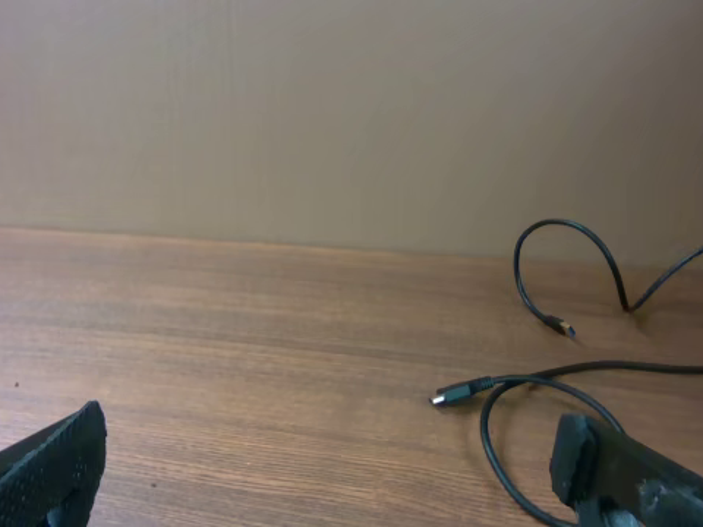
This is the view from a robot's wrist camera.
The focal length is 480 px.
Between the spot at (76, 95) and the spot at (299, 507), the lens is nearest to the spot at (299, 507).
When the spot at (68, 237) and the spot at (167, 66) are compared by camera distance, the farther is the spot at (68, 237).
The spot at (305, 217) is at a depth of 636 mm.
The spot at (226, 144) has a depth from the camera of 604 mm.
Looking through the camera, the spot at (158, 141) is about 612 mm away.
